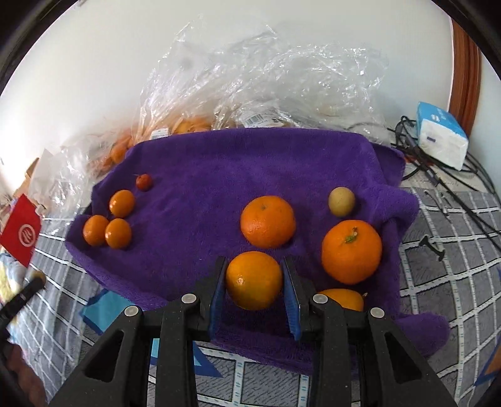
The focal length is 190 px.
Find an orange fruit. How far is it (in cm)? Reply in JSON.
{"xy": [266, 219], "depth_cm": 13.3}
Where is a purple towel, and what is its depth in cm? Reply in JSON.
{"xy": [185, 224], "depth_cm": 17.9}
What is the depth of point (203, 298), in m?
0.078
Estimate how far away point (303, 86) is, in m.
0.235
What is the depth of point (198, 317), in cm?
6.9
